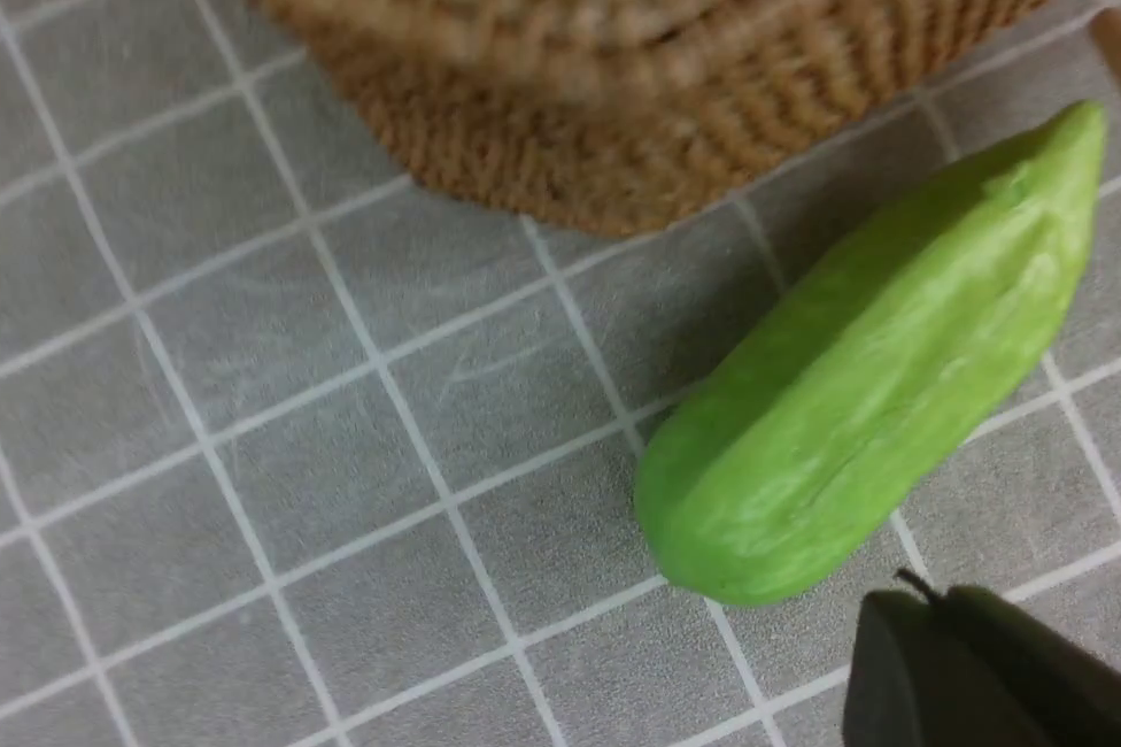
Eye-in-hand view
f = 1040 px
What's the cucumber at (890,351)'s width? Close to 4.4 centimetres.
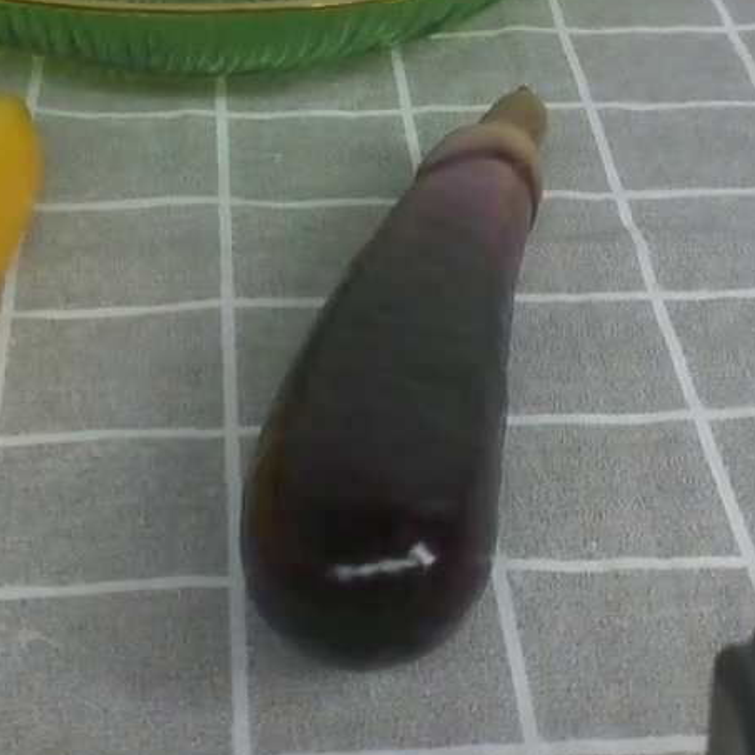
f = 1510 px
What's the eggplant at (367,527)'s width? Close to 3.8 centimetres.
